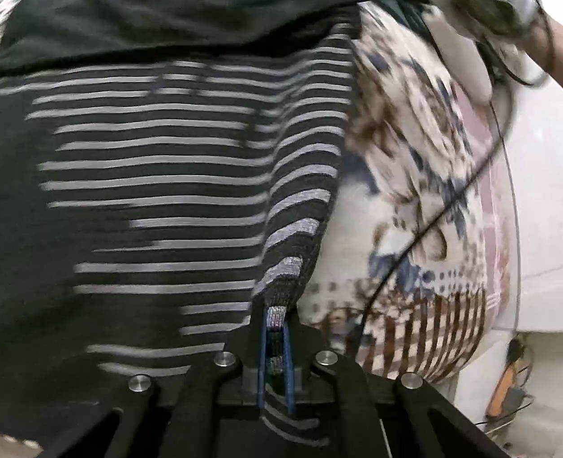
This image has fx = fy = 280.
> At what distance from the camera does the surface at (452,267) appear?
Estimated at 0.31 meters.
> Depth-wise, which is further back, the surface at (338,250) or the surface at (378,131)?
The more distant is the surface at (378,131).
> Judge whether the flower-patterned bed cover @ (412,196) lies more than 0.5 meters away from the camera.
No.
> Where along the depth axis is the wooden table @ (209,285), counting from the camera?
I can't see the wooden table here.
